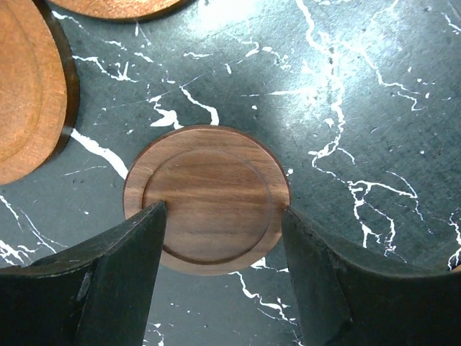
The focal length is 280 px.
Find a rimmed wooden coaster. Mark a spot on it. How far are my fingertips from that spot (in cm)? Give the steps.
Where the fingertips would meet: pixel (221, 210), depth ≈ 14.9 cm
Rimmed wooden coaster: pixel (221, 184), depth ≈ 13.7 cm
Forward = object depth − fingertip depth = 13.7 − 14.9 = -1.2 cm
Right of the fingertips ≈ 0.0 cm
Down from the fingertips ≈ -1.4 cm
Distance = √(forward² + right² + down²) = √((-1.2)² + 0.0² + (-1.4)²) = 1.8 cm
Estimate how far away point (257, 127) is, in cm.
14.2
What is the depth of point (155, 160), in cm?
13.0
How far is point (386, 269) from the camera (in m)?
0.07
